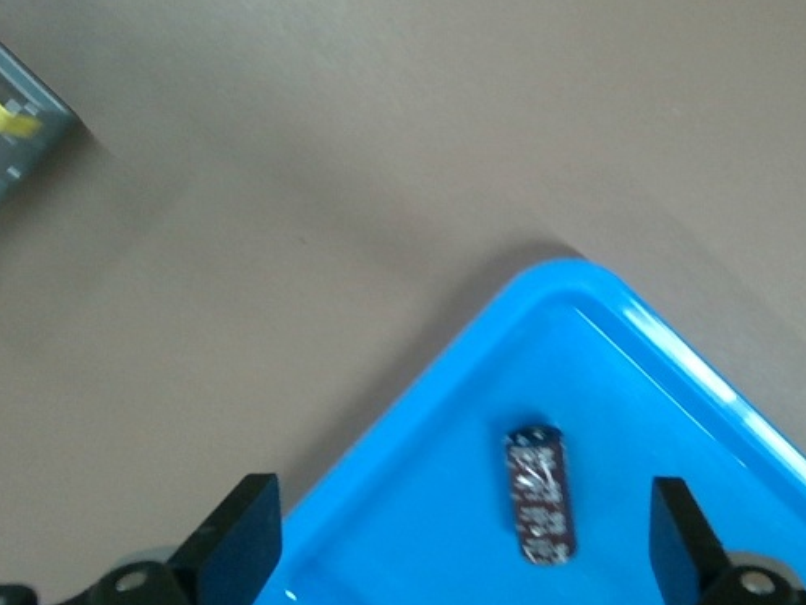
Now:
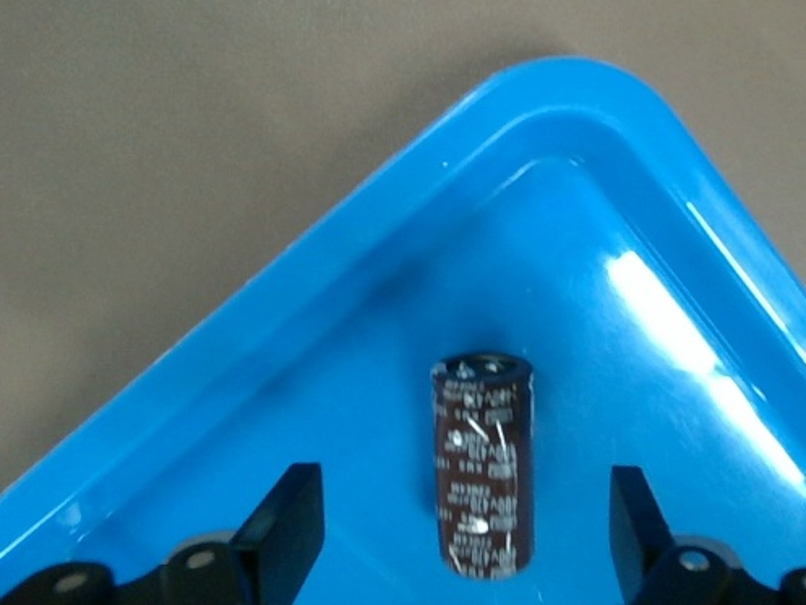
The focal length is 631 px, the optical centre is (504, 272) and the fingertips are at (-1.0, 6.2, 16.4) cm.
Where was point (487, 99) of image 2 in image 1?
[515, 287]
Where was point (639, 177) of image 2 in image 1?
[614, 321]
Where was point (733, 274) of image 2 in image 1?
[682, 377]
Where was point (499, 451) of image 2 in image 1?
[549, 486]
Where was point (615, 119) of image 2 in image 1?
[592, 290]
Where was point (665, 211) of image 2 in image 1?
[633, 340]
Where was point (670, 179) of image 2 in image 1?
[632, 322]
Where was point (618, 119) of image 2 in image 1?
[594, 290]
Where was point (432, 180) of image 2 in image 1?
[492, 337]
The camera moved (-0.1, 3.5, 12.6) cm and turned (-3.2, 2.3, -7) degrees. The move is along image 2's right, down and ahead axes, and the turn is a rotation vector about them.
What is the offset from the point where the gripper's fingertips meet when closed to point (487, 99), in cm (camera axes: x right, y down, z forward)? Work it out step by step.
Match in image 1: (515, 287)
Lens distortion: small
With the camera's turn undone = (515, 287) rotated by (3.2, -2.3, 7) degrees = (490, 252)
Shift in y = 252 - 99 = 153 px
Pixels from centre = 252 - 272 = -20 px
Depth = (focal length × move down - pixels from centre × move ahead) / shift = (631 × 3.5 - (-20) × 12.6) / 153 = (2208.5 - (-252)) / 153 = 2460.5 / 153 = 16.1 cm
Right of the camera = (x - centre x) × depth / focal length = (487 - 504) × 16.1 / 631 = -0.4 cm
Down from the camera = (y - centre y) × depth / focal length = (99 - 272) × 16.1 / 631 = -4.4 cm
From the fingertips = (right, down, depth) - fingertips = (-0.4, -4.4, 16.1) - (-1.0, 6.2, 16.4) = (0.6, -10.6, -0.3) cm
Between the fingers? no
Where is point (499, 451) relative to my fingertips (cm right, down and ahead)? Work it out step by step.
Match in image 1: (549, 486)
Lens distortion: small
With the camera's turn undone = (549, 486) rotated by (3.2, -2.3, 7) degrees = (499, 449)
Shift in y = 449 - 451 = -2 px, too small to triangulate
Depth by eye ≈ 17.5 cm
Right of the camera = (x - centre x) × depth / focal length = (499 - 504) × 17.5 / 631 = -0.1 cm
Down from the camera = (y - centre y) × depth / focal length = (451 - 272) × 17.5 / 631 = 5.0 cm
From the fingertips = (right, down, depth) - fingertips = (-0.1, 5.0, 17.5) - (-1.0, 6.2, 16.4) = (0.9, -1.2, 1.1) cm
Between the fingers? maybe
